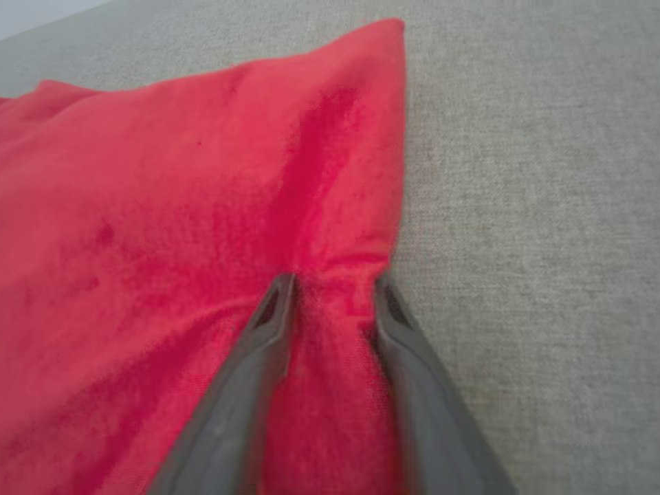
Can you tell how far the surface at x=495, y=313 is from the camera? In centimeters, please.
The camera is 9.1 cm from the surface at x=495, y=313.
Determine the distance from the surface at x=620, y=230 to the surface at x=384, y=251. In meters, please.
Roughly 0.067 m.
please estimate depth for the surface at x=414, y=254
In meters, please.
The surface at x=414, y=254 sits about 0.105 m away.
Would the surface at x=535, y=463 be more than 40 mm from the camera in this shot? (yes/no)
yes
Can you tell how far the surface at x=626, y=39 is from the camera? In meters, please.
Looks like 0.118 m.
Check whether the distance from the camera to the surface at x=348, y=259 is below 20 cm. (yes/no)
yes
